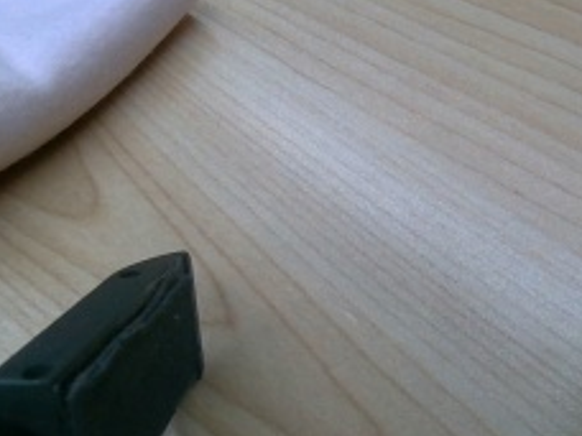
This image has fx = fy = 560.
Please report the distance between the lens and the spot at pixel (59, 302).
A: 8.0 cm
B: 17.0 cm
C: 24.8 cm
D: 11.6 cm
D: 11.6 cm
I need to know which is nearer the camera, the spot at pixel (72, 291) or the spot at pixel (432, 8).
A: the spot at pixel (432, 8)
B: the spot at pixel (72, 291)
B: the spot at pixel (72, 291)
What distance separates the spot at pixel (381, 54) from the camera?
A: 13.7 cm
B: 6.4 cm
A: 13.7 cm
Compare the depth of the spot at pixel (511, 136) and the spot at pixel (128, 289). Which is farther?
A: the spot at pixel (128, 289)
B: the spot at pixel (511, 136)
B: the spot at pixel (511, 136)
Give me the range from the camera to the spot at pixel (427, 123).
A: 2.9 cm
B: 12.5 cm
C: 6.0 cm
B: 12.5 cm
How far off is the spot at pixel (381, 54) from the spot at pixel (59, 302)?
A: 9.0 cm
B: 4.8 cm
A: 9.0 cm
